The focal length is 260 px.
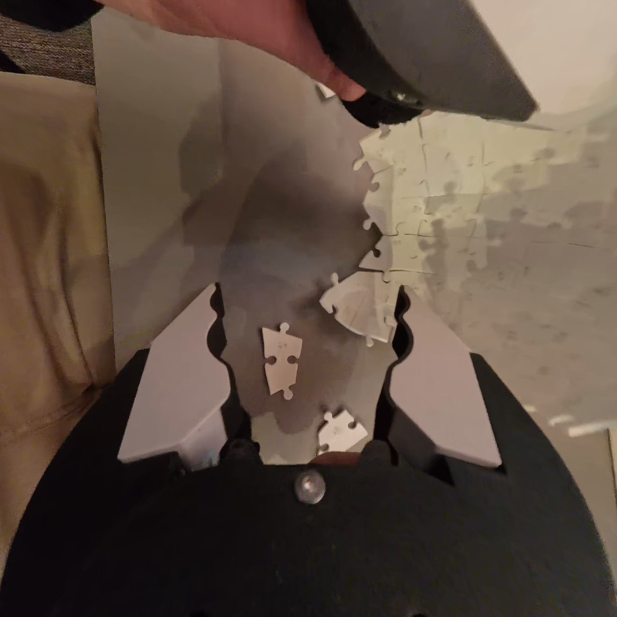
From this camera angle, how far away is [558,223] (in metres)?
0.117

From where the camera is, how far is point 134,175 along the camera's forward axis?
142mm

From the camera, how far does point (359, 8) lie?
0.128 ft

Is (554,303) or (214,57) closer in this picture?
(554,303)

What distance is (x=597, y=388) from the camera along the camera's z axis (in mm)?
91

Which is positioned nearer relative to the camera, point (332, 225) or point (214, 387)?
point (214, 387)

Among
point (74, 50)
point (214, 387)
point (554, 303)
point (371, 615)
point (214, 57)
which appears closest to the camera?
point (371, 615)

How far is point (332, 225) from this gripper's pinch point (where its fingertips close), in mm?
41

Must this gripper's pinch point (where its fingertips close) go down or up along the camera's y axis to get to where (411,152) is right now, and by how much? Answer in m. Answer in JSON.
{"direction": "up", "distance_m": 0.061}

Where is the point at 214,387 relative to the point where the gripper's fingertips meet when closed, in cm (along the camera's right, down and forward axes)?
(-2.7, 3.7, -7.9)

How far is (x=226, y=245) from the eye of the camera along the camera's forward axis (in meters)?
0.152

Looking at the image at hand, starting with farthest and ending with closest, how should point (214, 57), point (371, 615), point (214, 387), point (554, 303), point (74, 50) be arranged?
point (74, 50)
point (214, 57)
point (554, 303)
point (214, 387)
point (371, 615)

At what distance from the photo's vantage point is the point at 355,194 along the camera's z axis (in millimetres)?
164

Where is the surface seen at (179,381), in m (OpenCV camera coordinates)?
(-0.037, 0.021, 0.075)

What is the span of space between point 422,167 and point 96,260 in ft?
0.629

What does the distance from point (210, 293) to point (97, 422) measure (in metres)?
0.063

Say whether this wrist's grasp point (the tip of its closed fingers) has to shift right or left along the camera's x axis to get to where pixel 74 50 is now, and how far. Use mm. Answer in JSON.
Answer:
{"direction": "left", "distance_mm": 640}

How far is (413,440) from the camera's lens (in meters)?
0.065

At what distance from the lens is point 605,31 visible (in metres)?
0.056

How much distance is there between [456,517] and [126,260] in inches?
6.77

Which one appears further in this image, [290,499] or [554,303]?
[554,303]

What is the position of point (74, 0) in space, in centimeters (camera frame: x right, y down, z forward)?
(-6.8, -8.9, 7.5)

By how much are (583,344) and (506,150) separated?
8.9 centimetres

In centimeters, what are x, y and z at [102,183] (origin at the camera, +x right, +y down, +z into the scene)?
(-11.9, -7.2, 14.9)

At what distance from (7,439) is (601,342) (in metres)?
0.287

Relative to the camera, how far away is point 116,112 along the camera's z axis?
13.9 centimetres

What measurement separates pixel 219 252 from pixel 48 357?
4.88 inches
